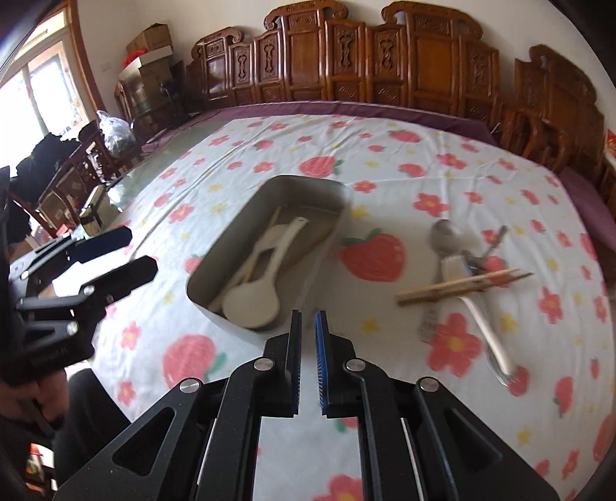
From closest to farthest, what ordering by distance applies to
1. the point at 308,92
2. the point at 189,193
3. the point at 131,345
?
1. the point at 131,345
2. the point at 189,193
3. the point at 308,92

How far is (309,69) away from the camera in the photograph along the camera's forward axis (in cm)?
101.3

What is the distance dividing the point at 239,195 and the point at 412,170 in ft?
1.027

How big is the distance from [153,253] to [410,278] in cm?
38.4

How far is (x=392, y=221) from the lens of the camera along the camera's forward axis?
12.04 inches

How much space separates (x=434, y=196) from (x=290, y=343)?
34.3 centimetres

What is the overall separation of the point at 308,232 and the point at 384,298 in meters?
0.131

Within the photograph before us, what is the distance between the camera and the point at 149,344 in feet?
0.773

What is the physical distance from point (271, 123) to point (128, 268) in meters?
0.654

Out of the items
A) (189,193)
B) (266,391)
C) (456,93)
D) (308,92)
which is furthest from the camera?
(308,92)

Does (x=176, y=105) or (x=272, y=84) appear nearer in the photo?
(x=272, y=84)

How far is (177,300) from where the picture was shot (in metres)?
0.272

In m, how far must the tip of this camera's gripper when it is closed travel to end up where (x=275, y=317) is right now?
0.121

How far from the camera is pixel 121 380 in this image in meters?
0.205

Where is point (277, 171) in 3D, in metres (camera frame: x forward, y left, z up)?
(0.425, 0.056, 0.167)

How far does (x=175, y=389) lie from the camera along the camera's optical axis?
6.2 centimetres

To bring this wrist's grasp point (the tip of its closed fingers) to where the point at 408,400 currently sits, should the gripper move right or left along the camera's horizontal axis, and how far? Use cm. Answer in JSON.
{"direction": "right", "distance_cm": 3.3}

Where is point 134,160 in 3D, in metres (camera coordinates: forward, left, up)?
(1.316, 1.295, 0.746)

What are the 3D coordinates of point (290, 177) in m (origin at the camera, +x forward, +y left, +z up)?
(0.310, 0.022, 0.113)

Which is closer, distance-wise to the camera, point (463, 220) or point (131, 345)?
point (131, 345)

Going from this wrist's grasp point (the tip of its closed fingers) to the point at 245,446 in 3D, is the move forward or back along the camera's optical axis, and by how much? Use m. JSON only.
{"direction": "back", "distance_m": 0.086}

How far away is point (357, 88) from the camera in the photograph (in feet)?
3.241

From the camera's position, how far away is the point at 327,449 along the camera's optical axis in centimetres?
15.5

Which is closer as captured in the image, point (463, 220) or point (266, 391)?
point (266, 391)

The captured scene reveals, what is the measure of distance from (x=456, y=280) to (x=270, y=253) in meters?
0.229

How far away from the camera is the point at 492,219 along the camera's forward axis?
0.283 meters

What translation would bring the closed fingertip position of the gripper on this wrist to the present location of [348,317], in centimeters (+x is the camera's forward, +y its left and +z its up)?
(10.3, -4.1, -2.1)
